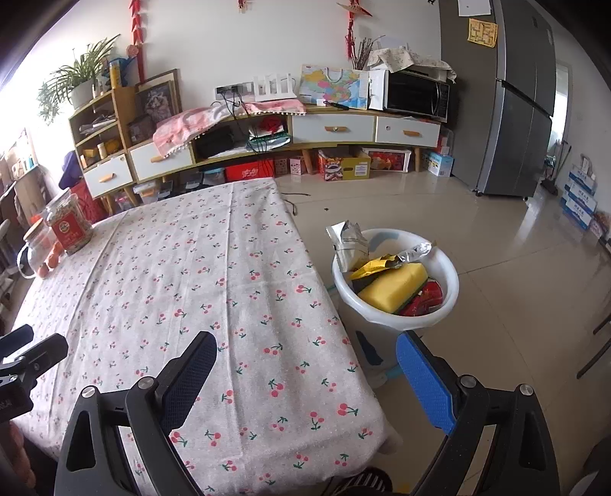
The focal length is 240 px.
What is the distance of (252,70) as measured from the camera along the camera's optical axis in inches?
39.07

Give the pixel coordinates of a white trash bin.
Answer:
[404,324]

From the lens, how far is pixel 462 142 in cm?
117.2

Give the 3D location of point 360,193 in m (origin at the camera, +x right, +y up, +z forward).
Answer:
(0.278, 0.391, 1.154)

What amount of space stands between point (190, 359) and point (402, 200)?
4.001 feet

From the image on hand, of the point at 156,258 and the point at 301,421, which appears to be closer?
the point at 301,421

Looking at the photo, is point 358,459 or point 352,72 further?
point 352,72

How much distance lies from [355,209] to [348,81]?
2.874 feet

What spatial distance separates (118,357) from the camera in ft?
0.68

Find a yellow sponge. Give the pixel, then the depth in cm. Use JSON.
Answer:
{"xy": [393, 286], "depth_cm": 28.8}

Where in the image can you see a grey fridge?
[526, 114]

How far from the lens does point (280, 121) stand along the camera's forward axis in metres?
1.12

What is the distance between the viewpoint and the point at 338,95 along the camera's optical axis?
3.736 ft

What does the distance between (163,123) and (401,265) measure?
1437 millimetres

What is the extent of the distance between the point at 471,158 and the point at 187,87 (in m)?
1.85

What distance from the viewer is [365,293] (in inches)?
12.07

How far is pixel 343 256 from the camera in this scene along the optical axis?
12.58 inches

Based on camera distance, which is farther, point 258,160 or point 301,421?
point 258,160

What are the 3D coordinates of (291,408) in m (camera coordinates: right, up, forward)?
(-0.014, -0.123, 0.180)

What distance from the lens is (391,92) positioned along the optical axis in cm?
96.4
